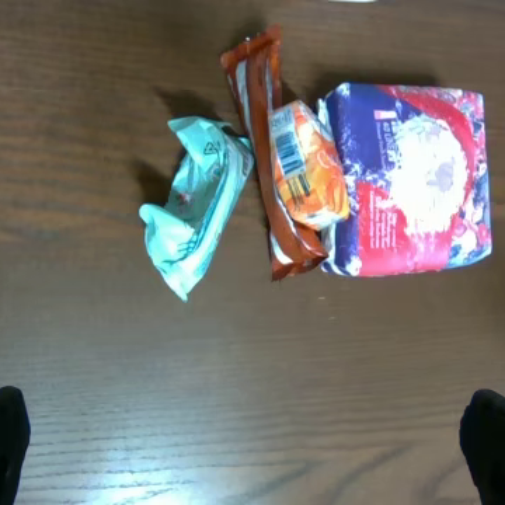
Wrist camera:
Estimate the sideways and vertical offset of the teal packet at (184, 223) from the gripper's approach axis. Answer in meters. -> Move 0.04 meters to the left and 0.03 meters down.
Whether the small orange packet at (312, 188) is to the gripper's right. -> Yep.
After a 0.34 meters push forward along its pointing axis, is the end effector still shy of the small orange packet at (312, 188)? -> Nope.
